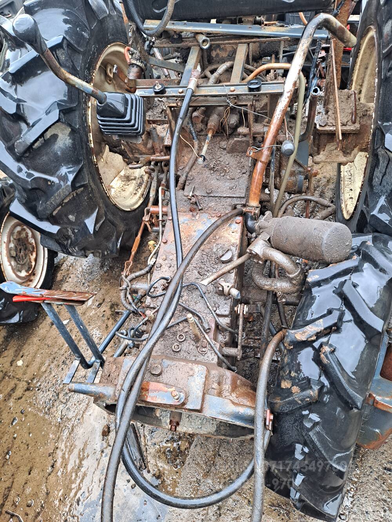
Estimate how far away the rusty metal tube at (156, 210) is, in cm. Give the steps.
Endpoints: (149, 210), (168, 210)
True span: about 5.7 cm
Apparent span = 168 - 149 = 19 px
Focal length: about 380 px
Depth = focal length * true span / apparent span = 380 * 5.7 / 19 = 114.0 cm
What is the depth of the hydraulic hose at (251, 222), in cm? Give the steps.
Endpoints: (250, 213), (251, 234)
True span: about 6.1 cm
Apparent span = sqrt((251 - 250)^2 + (234 - 213)^2) = 21 px
Depth = focal length * true span / apparent span = 380 * 6.1 / 21 = 110.4 cm
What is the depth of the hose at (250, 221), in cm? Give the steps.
Endpoints: (250, 212), (251, 234)
True span: about 6.2 cm
Apparent span = sqrt((251 - 250)^2 + (234 - 212)^2) = 22 px
Depth = focal length * true span / apparent span = 380 * 6.2 / 22 = 107.1 cm
